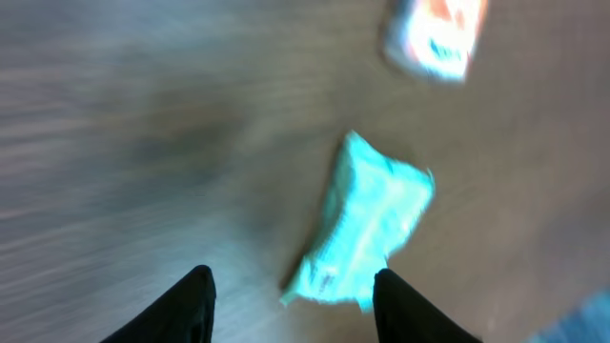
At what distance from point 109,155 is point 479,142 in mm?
279

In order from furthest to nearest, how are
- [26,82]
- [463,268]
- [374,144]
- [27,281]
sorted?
[463,268], [374,144], [27,281], [26,82]

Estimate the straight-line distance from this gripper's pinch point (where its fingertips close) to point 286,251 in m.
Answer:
0.131

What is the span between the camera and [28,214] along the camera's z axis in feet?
0.517

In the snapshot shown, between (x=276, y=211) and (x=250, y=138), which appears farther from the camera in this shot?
(x=276, y=211)

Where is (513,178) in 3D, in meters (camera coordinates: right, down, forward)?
(0.206, 0.008, 0.300)

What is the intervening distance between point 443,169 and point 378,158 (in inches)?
3.45

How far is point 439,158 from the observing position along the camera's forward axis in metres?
0.255

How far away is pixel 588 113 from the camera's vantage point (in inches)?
12.53

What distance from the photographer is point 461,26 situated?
19.6 cm

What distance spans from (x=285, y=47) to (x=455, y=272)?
0.267 meters

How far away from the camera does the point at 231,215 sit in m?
0.200

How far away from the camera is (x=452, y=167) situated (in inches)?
10.39

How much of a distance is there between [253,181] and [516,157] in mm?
255

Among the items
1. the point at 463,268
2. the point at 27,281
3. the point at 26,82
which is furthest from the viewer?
the point at 463,268

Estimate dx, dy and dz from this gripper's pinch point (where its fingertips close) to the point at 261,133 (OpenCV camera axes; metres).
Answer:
(-0.025, -0.058, 0.098)

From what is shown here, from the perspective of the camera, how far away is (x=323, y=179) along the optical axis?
0.717 feet

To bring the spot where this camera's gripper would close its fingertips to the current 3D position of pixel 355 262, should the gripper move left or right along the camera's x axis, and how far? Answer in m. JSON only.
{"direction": "right", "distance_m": 0.039}

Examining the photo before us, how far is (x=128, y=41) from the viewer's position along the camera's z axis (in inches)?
6.07

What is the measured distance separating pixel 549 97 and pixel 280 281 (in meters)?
0.297

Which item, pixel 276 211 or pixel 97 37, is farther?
pixel 276 211

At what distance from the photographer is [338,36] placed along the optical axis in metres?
0.195

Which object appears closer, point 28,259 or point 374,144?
point 28,259

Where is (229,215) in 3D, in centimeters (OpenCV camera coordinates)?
(-4.7, 2.9, 19.9)

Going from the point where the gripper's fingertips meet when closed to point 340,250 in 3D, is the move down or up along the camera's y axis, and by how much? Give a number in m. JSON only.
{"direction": "down", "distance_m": 0.021}

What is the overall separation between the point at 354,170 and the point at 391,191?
30 millimetres

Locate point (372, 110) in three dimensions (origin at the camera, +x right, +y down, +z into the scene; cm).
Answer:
(4.9, -4.2, 21.9)
